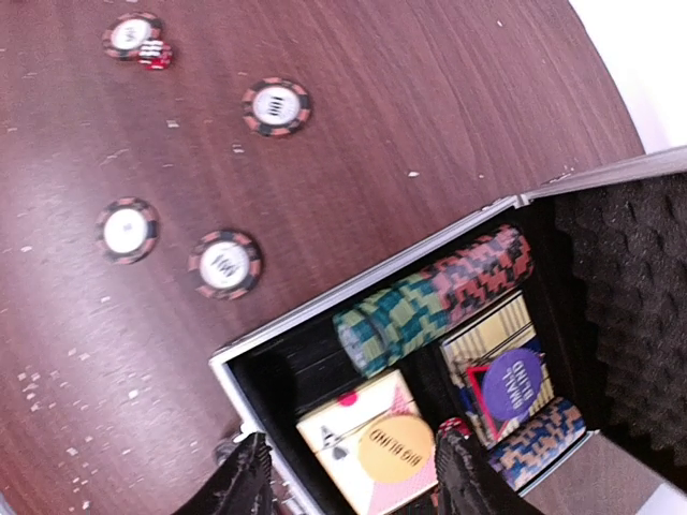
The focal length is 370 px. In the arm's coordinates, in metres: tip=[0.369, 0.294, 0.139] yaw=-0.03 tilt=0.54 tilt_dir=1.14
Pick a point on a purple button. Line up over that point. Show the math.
Purple button: pixel (513, 384)
Going straight down, the gripper lands at: (308, 363)
Offset right in the image ≈ 0.121 m
Offset up in the image ≈ -0.019 m
Image right, in the arm's axes = (cos(yaw), sin(yaw)) = (cos(-0.03), sin(-0.03)) = (1.000, -0.030)
Image up, in the arm's axes = (-sin(yaw), cos(yaw)) = (0.030, 1.000)
Move = offset right · image right + offset up · image up = 0.121 · (1.000, -0.030) + (-0.019) · (0.030, 1.000) = (0.120, -0.023) m
New position = tip + move = (0.369, 0.294) + (0.120, -0.023) = (0.489, 0.271) m
Distance to move = √(0.120² + (-0.023)²) = 0.122 m
Lined up before moving (within 0.02 m)? 0.122 ≥ 0.02, so no
